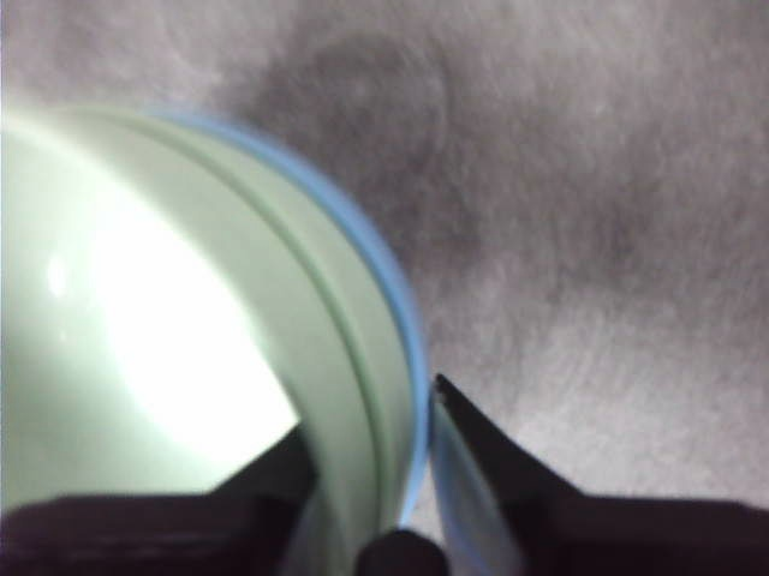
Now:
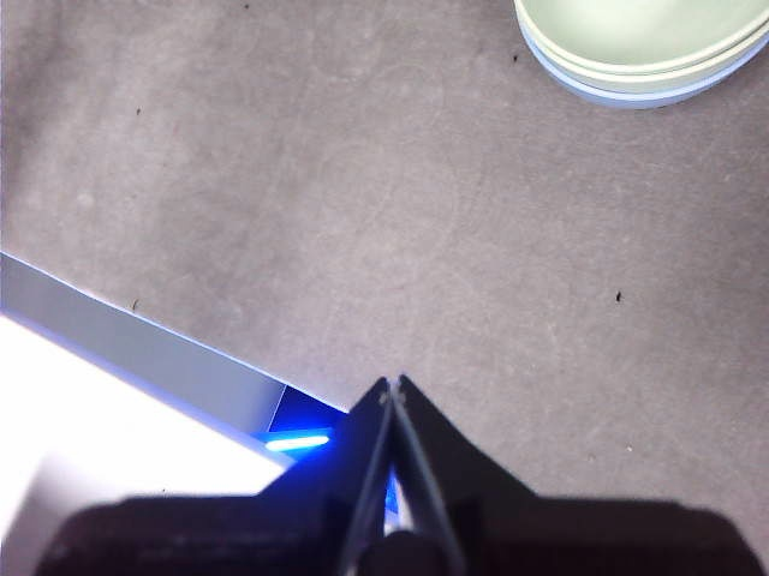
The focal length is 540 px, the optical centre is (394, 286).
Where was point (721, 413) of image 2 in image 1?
out of view
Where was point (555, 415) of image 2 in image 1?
out of view
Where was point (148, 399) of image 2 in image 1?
out of view
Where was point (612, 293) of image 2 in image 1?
out of view
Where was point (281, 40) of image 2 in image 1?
[97, 0]
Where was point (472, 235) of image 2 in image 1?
[548, 410]
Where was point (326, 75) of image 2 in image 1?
[193, 67]
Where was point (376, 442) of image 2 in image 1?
on the gripper
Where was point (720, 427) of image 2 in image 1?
out of view
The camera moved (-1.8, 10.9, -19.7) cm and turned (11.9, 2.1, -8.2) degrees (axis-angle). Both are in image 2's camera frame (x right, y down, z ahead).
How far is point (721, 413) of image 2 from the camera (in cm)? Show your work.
Same point in image 1: out of view, so can't triangulate
Estimated depth ~ 29.6 cm
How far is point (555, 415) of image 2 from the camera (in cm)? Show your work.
Same point in image 1: out of view, so can't triangulate
Estimated depth ~ 32.2 cm
